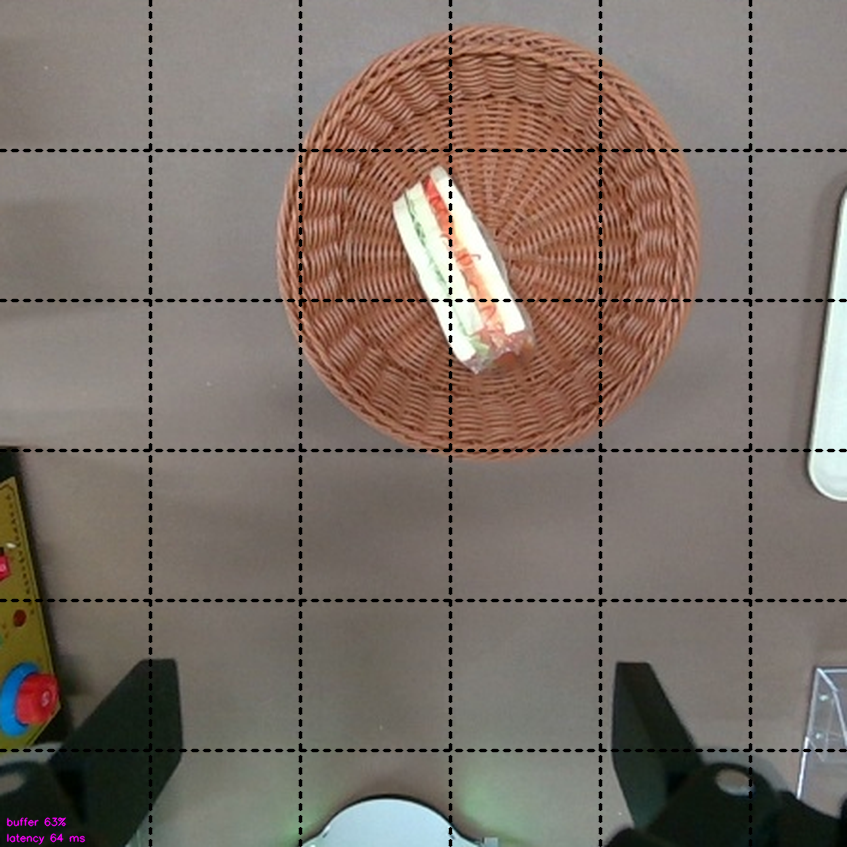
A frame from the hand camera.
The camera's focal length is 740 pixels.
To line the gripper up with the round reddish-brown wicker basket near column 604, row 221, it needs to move 12 cm to the right.
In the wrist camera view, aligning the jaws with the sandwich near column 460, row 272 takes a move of 2 cm to the right and 10 cm up.
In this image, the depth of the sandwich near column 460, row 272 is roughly 48 cm.
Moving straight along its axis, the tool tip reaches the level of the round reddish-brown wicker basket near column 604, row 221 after 41 cm.
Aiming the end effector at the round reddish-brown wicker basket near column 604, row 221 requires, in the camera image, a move up.
